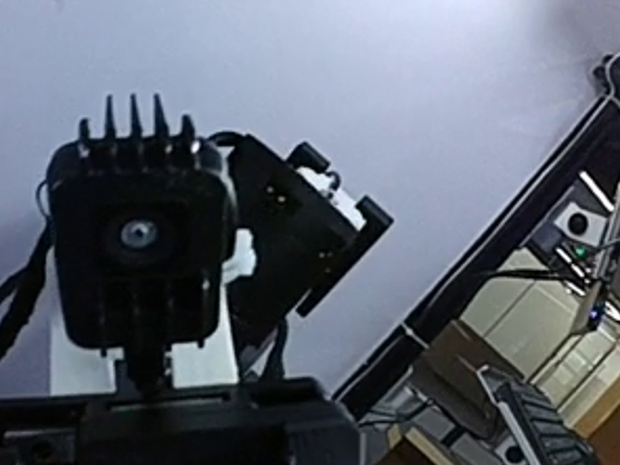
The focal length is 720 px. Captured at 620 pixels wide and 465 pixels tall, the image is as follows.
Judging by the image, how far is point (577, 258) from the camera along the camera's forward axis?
77.3cm

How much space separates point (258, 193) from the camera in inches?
9.85

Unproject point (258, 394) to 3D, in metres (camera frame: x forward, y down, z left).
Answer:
(0.194, 0.044, 0.014)

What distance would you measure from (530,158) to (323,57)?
0.842ft

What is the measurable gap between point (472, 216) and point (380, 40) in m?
0.22

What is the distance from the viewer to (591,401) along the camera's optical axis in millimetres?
5401

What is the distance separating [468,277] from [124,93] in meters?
0.41

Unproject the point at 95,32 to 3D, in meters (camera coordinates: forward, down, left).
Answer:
(0.646, -0.190, 0.204)

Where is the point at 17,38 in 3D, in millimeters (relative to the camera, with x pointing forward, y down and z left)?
(633, -185, 279)

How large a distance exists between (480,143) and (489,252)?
0.12 m

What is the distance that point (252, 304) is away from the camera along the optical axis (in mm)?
256

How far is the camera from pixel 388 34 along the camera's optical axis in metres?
0.70

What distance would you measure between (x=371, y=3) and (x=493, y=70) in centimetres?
14.9

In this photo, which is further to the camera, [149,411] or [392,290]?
[392,290]

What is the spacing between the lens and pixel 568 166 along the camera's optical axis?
76.2cm

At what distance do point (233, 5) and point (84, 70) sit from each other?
0.510 ft

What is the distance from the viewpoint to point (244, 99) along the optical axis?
0.69 meters

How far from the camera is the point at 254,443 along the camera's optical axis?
0.17m

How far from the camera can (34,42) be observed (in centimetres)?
63.8
